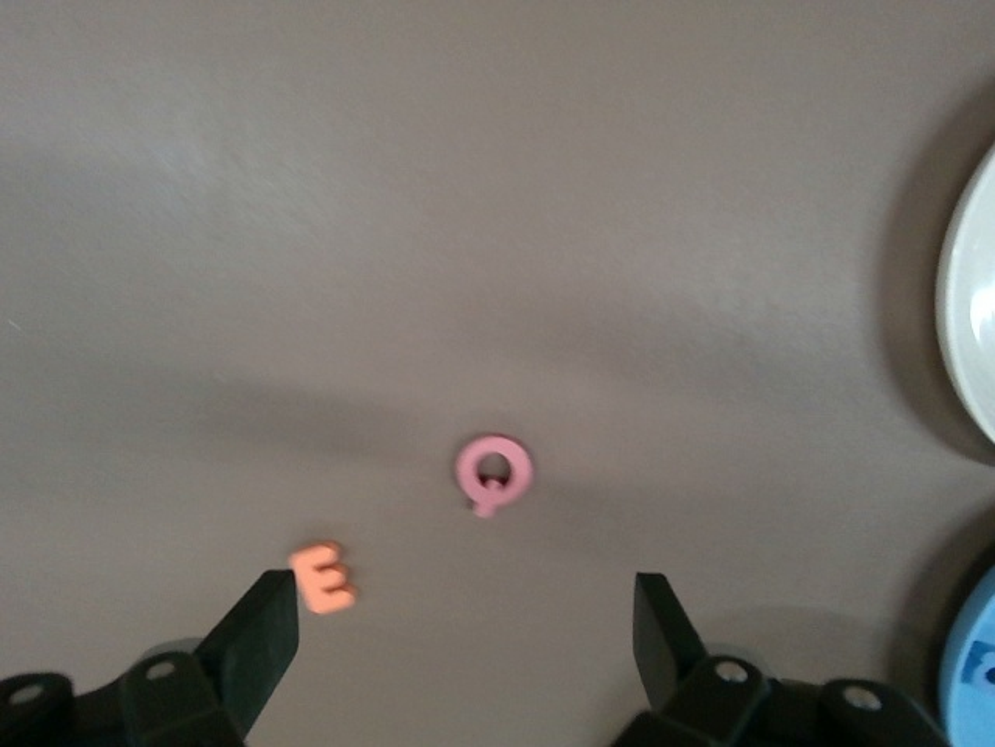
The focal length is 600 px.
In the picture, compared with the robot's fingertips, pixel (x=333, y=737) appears lower.
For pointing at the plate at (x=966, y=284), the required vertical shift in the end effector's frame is up.
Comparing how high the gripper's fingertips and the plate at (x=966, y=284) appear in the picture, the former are lower.
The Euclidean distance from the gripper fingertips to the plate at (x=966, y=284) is 26 cm.
